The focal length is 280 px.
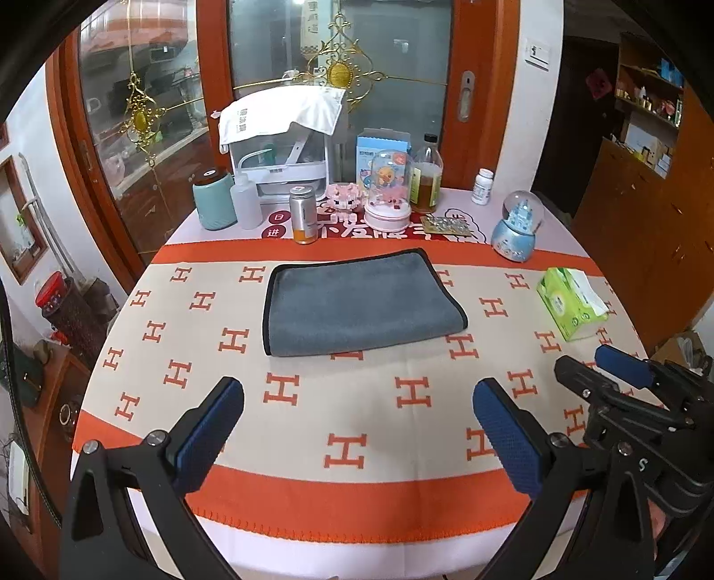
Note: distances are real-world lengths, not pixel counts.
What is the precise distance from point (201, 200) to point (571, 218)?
10.627 feet

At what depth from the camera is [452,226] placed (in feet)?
1.983

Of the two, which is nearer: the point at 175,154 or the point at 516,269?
the point at 516,269

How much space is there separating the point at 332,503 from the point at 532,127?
1.018 metres

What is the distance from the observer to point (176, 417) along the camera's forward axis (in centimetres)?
30.3

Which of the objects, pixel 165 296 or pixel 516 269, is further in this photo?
pixel 516 269

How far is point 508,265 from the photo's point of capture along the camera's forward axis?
52.4cm

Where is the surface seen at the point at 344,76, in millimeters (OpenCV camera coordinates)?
(-29, -604, 551)

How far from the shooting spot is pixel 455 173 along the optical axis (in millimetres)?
758

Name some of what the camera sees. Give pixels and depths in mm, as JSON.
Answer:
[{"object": "grey towel", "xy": [362, 303], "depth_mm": 434}, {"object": "patterned tablecloth", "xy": [312, 424], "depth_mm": 316}]

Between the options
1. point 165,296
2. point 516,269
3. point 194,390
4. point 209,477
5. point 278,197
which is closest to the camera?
point 209,477

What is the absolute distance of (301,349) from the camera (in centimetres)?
36.6

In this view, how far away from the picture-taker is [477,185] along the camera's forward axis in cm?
67.5

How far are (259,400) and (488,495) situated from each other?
0.322m

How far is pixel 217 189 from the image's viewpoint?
533 millimetres

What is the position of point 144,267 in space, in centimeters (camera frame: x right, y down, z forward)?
(-106.3, -17.7, 108.4)

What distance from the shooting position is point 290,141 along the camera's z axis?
0.558 metres

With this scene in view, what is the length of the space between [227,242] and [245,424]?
16.43 inches
